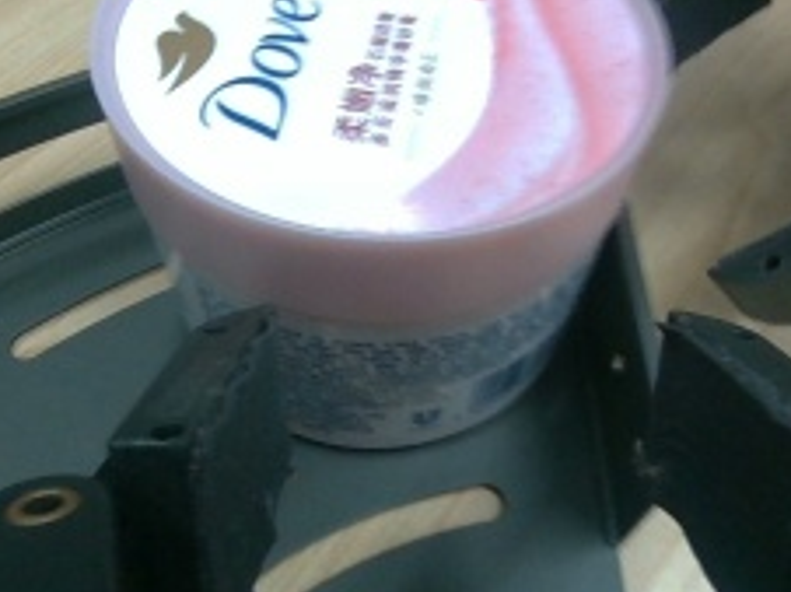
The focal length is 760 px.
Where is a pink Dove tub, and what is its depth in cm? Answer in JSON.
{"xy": [379, 85], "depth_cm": 12.0}
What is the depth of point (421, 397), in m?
0.143
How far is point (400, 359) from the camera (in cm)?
13.0
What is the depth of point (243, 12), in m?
0.129
